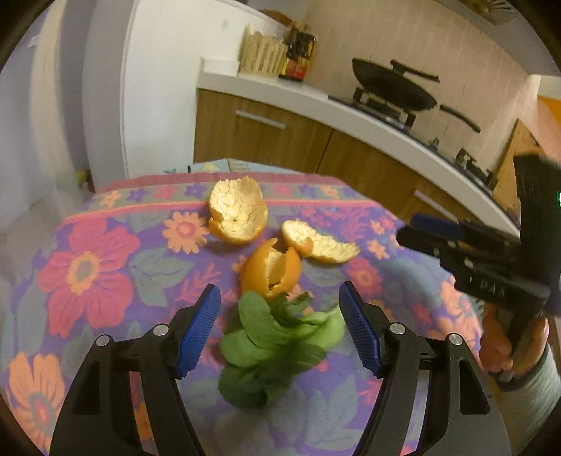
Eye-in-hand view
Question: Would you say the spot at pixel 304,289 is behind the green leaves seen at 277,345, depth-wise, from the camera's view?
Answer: yes

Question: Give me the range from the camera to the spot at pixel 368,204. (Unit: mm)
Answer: 317

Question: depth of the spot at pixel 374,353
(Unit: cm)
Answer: 6.5

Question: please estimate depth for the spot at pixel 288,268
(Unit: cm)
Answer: 16.7

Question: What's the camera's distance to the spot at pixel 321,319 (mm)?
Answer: 149

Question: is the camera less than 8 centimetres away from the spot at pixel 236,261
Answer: no

